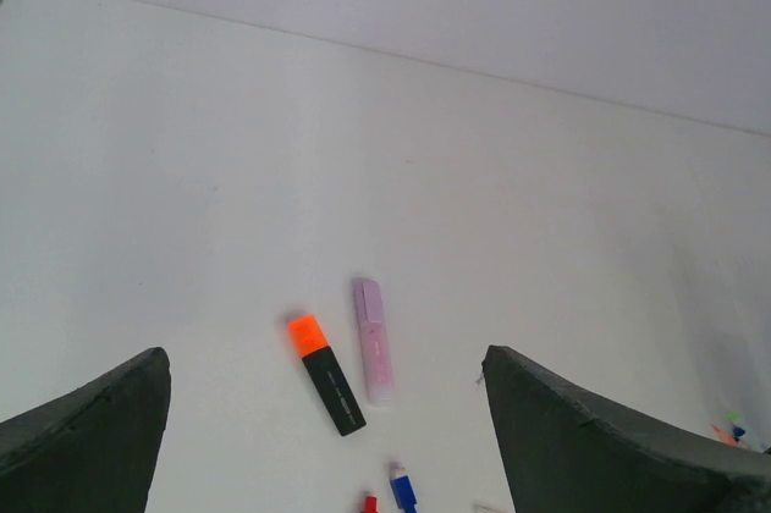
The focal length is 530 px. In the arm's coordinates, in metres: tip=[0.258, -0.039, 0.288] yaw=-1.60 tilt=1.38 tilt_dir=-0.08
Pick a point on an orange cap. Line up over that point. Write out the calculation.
Orange cap: at (304, 332)
Going straight down, the gripper lands at: (235, 494)
Gap right in the image ~ 0.045 m
Gap up in the image ~ 0.129 m
Image right, in the arm's axes = (cos(yaw), sin(yaw)) = (cos(-1.60), sin(-1.60)) = (-0.029, -1.000)
Image up, in the arm's axes = (-sin(yaw), cos(yaw)) = (1.000, -0.029)
Move = gap right * image right + gap up * image up = 0.045 * (-0.029, -1.000) + 0.129 * (1.000, -0.029) = (0.128, -0.049) m
New position = tip + move = (0.258, -0.039) + (0.128, -0.049) = (0.386, -0.088) m
Length of the move = sqrt(0.128**2 + (-0.049)**2) = 0.137 m
Lined up already (within 0.02 m)? 0.137 >= 0.02, so no
